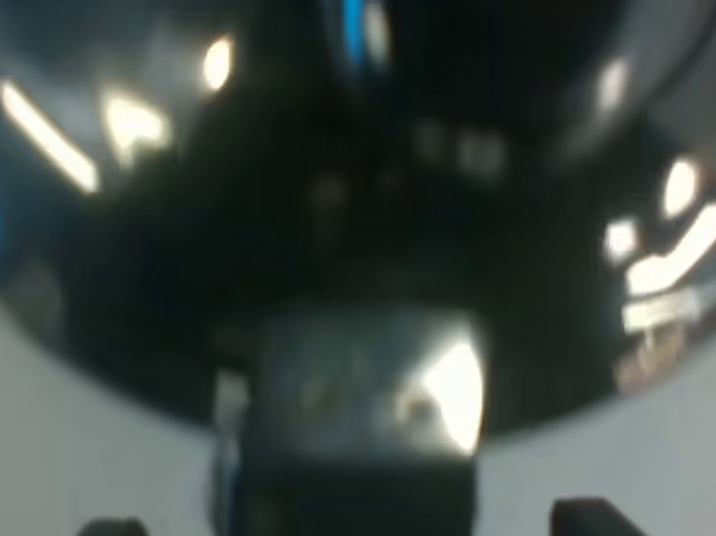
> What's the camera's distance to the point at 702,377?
7.9 inches
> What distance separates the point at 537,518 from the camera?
8.0 inches
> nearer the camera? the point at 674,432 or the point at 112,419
the point at 112,419
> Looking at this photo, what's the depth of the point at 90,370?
6.7 inches
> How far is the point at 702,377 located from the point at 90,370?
4.2 inches
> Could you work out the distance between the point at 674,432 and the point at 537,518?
1.1 inches
